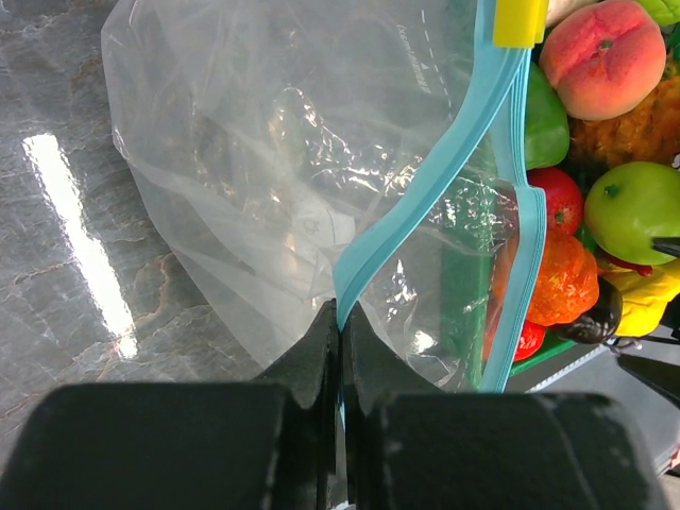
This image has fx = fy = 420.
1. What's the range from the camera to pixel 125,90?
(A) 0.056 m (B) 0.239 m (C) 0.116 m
B
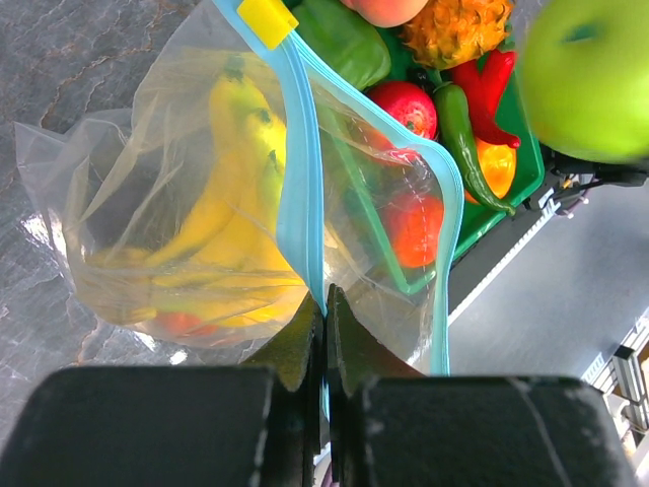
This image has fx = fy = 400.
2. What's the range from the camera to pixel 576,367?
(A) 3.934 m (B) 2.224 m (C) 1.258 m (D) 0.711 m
D
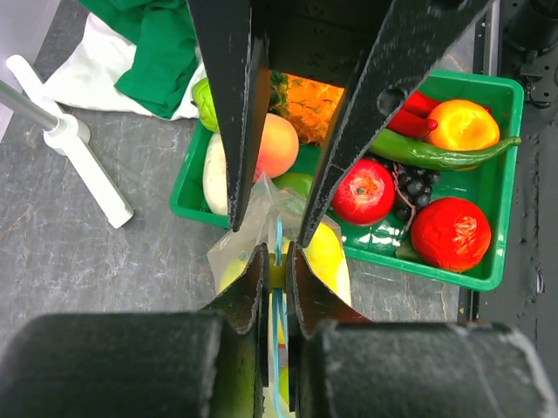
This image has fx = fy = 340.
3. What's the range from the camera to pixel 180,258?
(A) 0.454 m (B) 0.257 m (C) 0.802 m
A
